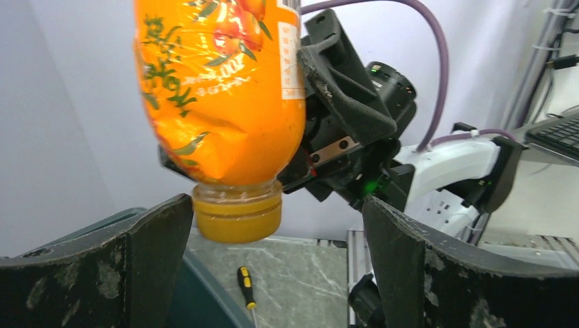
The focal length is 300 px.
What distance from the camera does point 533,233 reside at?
2.616 feet

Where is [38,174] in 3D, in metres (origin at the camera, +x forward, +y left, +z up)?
(0.666, 0.572, -0.020)

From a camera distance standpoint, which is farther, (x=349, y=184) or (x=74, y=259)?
(x=349, y=184)

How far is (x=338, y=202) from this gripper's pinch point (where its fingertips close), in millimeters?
643

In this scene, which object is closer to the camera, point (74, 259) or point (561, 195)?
point (74, 259)

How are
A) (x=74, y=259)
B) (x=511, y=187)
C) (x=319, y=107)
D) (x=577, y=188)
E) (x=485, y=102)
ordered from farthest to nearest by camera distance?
(x=577, y=188) → (x=485, y=102) → (x=511, y=187) → (x=319, y=107) → (x=74, y=259)

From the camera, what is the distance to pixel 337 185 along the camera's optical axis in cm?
28.5

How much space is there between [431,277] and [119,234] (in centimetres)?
9.1

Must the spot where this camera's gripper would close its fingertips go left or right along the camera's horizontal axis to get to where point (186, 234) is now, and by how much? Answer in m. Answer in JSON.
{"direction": "left", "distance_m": 0.043}

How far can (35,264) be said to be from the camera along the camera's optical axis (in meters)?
0.06

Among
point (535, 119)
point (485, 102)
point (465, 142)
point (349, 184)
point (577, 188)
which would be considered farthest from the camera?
point (577, 188)

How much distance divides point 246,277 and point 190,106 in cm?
62.1

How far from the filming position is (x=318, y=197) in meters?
0.30

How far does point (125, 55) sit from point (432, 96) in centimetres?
68.3

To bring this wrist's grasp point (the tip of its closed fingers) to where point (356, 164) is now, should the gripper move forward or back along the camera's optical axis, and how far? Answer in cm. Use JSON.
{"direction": "forward", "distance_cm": 12.4}

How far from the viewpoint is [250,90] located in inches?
3.96

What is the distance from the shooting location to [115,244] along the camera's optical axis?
8.5 cm

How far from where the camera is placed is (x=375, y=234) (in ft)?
0.42

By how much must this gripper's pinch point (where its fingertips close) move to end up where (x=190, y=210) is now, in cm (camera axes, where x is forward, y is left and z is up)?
(-0.5, 4.2, -0.4)

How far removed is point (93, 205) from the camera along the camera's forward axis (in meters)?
0.82

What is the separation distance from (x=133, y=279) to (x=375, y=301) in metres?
0.47

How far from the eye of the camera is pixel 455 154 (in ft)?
1.21

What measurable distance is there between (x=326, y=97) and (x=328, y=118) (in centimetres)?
8.3

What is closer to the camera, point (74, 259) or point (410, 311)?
point (74, 259)

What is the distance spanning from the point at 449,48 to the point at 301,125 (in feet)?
1.97

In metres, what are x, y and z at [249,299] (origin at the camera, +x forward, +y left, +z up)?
(0.626, 0.084, -0.285)

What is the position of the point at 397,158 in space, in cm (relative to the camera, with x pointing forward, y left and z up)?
(35.1, -13.0, 0.9)
